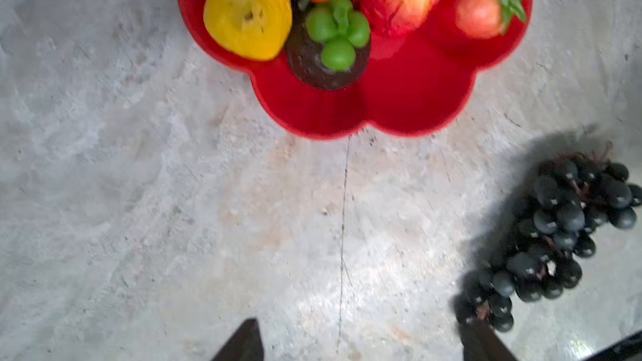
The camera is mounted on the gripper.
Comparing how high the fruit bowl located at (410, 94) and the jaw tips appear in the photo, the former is higher.
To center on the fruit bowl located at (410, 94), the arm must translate right.
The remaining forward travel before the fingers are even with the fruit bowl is 7.7 inches.
